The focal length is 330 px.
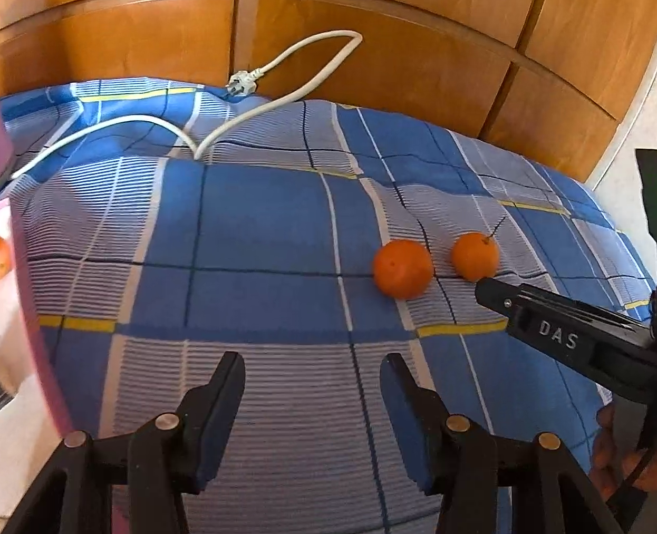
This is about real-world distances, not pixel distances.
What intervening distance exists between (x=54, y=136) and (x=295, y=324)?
34.3cm

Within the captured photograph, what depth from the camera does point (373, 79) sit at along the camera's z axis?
14.44 inches

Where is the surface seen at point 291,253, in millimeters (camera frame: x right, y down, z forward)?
(-24, -9, 210)

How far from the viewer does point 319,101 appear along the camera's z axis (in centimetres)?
34.8

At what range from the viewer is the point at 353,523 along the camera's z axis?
0.370ft

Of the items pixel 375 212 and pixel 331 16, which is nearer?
pixel 375 212

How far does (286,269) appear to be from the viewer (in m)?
0.202

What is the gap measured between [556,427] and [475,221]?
19.9 cm

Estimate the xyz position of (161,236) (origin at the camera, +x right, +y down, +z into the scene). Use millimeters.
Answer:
(-111, -21, 196)

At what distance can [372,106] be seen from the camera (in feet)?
1.303

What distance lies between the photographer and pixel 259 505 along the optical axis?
0.111 meters

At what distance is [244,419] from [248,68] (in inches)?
14.70

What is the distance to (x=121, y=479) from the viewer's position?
2.29 inches

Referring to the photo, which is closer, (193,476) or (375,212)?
(193,476)

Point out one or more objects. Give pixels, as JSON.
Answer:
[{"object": "white cable", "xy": [295, 96]}, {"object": "pink tray", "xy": [25, 276]}]

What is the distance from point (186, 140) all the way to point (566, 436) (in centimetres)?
39.8

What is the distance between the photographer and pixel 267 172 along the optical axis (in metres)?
0.248

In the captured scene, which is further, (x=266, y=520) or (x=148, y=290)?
(x=148, y=290)
